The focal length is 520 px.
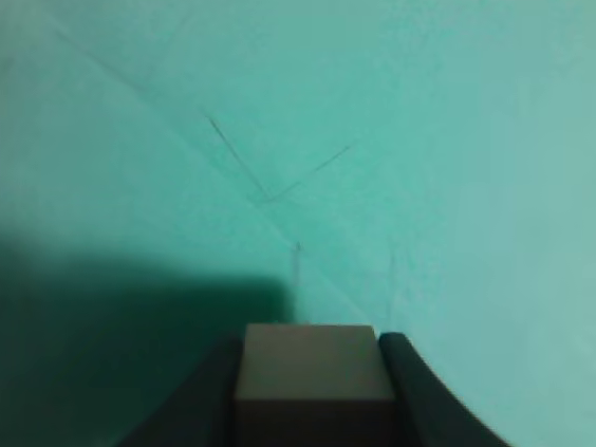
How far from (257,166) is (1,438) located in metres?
0.120

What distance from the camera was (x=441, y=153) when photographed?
0.161 m

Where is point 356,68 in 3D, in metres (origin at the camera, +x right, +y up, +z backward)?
(0.018, 0.047, -0.156)

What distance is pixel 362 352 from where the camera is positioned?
109mm

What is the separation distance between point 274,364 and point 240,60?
3.63 inches

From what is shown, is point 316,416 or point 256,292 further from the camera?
point 256,292

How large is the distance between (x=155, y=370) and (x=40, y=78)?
0.094 meters

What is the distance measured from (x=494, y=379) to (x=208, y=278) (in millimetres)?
100

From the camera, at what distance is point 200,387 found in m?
0.091

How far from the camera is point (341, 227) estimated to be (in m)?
0.165

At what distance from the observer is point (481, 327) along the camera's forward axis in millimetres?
170

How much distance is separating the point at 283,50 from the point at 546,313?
0.389 feet

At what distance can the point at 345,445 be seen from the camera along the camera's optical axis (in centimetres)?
9.6

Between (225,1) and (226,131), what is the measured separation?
0.120 ft

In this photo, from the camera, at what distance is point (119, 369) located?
167 mm

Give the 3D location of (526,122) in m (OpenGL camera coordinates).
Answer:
(0.071, 0.031, -0.159)

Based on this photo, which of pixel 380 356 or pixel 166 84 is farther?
pixel 166 84

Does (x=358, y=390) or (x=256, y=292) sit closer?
(x=358, y=390)

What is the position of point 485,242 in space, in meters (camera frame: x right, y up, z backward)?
(0.060, -0.006, -0.165)

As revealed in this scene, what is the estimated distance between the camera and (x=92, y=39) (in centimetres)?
15.4

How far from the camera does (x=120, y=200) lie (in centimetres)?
15.8
